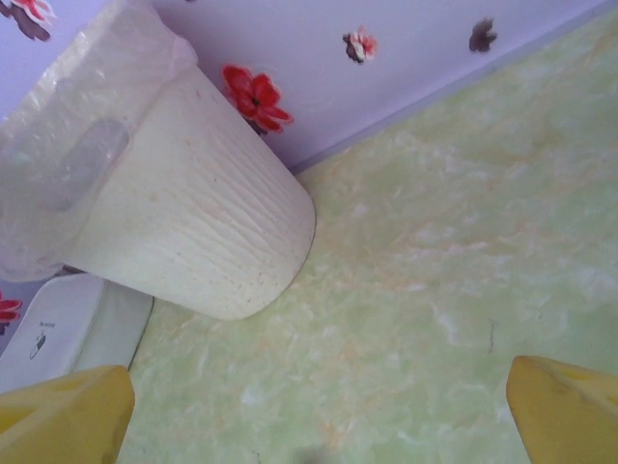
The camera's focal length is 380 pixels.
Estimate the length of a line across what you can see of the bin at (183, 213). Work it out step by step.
True span ~ 36.2 cm
Edge pixels: (29, 92), (243, 316)
Span in the image = sqrt((243 - 29)**2 + (316 - 92)**2) = 310 px
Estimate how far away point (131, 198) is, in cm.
29.9
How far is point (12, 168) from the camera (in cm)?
24.8
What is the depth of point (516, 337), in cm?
29.1
